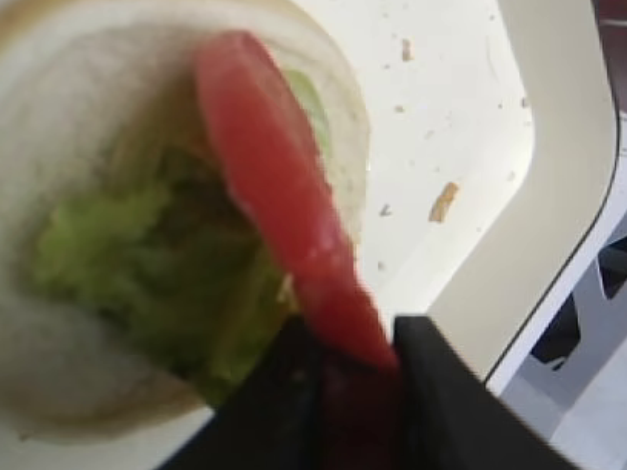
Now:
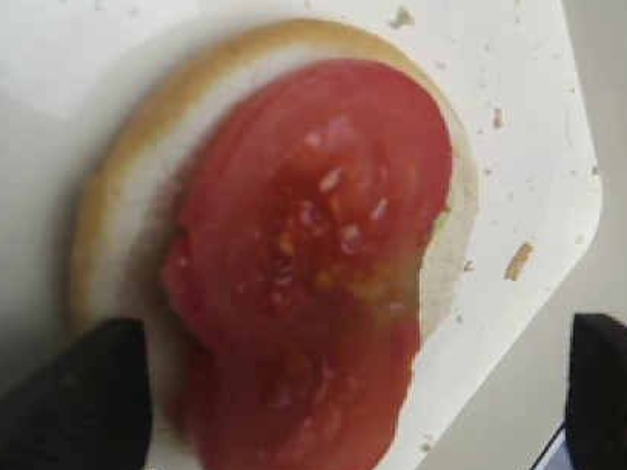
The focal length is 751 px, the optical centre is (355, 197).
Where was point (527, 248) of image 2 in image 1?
[453, 187]
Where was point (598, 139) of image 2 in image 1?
[524, 69]
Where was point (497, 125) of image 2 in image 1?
[406, 58]
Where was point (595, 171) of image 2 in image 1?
[524, 103]
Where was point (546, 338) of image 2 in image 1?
[478, 281]
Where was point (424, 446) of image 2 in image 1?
hidden
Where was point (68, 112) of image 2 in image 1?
out of view
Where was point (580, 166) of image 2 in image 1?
[507, 99]
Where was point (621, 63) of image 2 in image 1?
out of view
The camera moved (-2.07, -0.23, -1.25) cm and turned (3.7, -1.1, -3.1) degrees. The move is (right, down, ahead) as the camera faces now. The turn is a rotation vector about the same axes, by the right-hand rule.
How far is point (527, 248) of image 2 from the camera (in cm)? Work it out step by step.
In image 1: (453, 187)
Lens distortion: small
Without the rotation = (453, 187) rotated by (-3.7, 1.1, 3.1) degrees = (467, 241)
Parallax in x = 467 - 527 = -60 px
Pixels from centre = 467 - 355 = 112 px
Depth = (focal length * move right - pixels from centre * move ahead) / parallax = (751 * (-2.07) - 112 * (-1.25)) / (-60) = (-1554.57 - (-140)) / (-60) = -1414.57 / (-60) = 23.6 cm
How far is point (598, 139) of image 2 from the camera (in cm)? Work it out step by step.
In image 1: (524, 69)
Lens distortion: small
Without the rotation = (524, 69) rotated by (-3.7, 1.1, 3.1) degrees = (543, 128)
Parallax in x = 543 - 598 = -55 px
Pixels from centre = 543 - 355 = 188 px
Depth = (focal length * move right - pixels from centre * move ahead) / parallax = (751 * (-2.07) - 188 * (-1.25)) / (-55) = (-1554.57 - (-235)) / (-55) = -1319.57 / (-55) = 24.0 cm
